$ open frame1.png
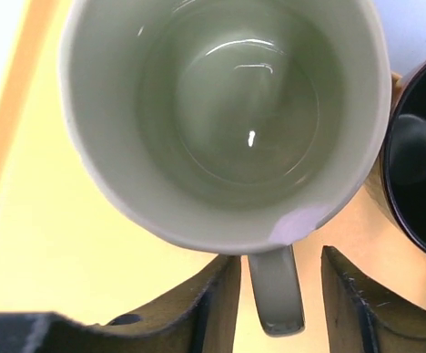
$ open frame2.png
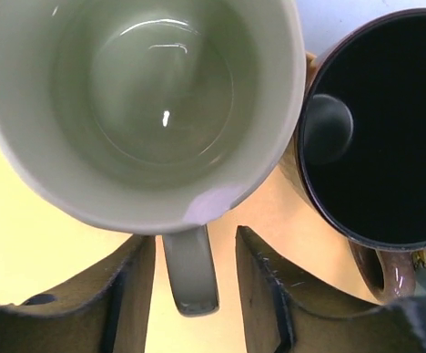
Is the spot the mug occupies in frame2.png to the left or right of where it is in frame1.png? left
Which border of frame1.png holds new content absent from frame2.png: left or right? left
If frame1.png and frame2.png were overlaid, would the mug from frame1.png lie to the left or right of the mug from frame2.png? right
